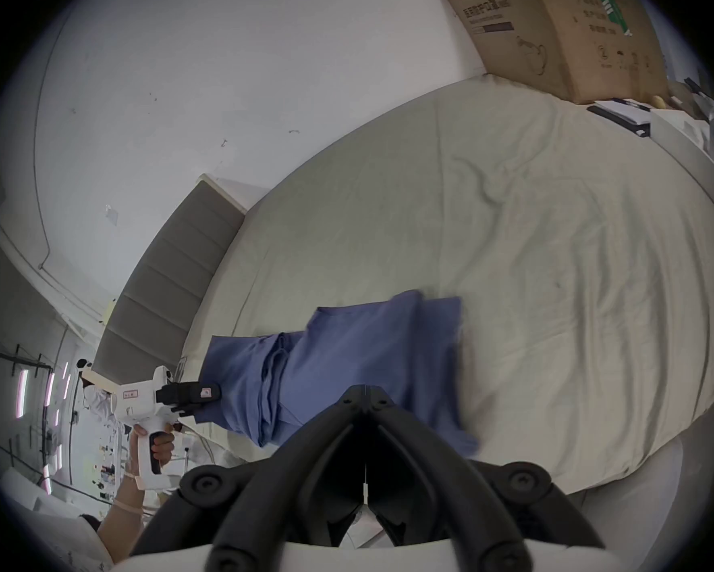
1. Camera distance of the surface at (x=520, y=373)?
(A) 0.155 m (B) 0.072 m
A
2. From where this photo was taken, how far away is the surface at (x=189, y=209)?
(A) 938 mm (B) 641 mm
A
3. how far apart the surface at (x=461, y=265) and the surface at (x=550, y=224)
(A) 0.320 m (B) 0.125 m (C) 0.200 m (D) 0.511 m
B
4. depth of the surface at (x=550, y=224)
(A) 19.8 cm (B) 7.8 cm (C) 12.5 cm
A
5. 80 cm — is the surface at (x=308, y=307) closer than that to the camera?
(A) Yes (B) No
A
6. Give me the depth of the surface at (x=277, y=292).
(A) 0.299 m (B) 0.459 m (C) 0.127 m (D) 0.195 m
B
